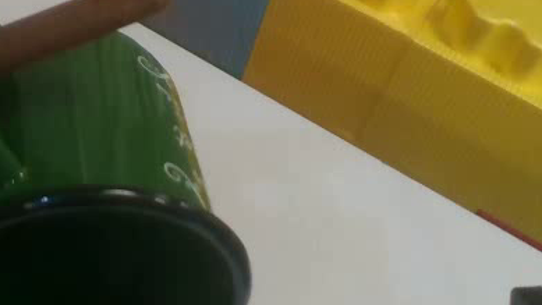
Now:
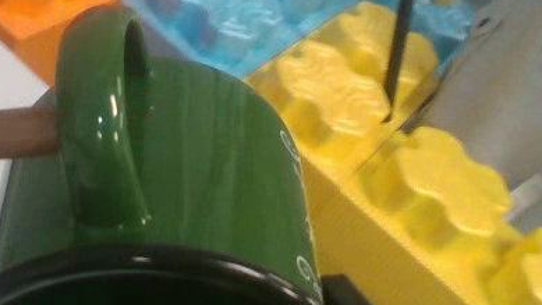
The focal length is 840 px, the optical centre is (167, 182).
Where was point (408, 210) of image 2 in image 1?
[487, 44]
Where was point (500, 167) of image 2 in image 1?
out of view
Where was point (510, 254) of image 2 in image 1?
out of view
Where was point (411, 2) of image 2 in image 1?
out of view
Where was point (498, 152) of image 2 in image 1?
out of view
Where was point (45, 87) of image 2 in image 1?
hidden
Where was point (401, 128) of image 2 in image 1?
out of view
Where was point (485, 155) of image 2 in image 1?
out of view
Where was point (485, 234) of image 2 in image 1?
out of view
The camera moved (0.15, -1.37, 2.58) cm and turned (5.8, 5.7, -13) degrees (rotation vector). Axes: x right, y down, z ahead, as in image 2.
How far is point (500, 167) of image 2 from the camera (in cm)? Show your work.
In image 1: out of view, so can't triangulate
Depth ≈ 97.0 cm
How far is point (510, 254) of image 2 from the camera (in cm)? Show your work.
In image 1: out of view, so can't triangulate
Depth ≈ 83.3 cm
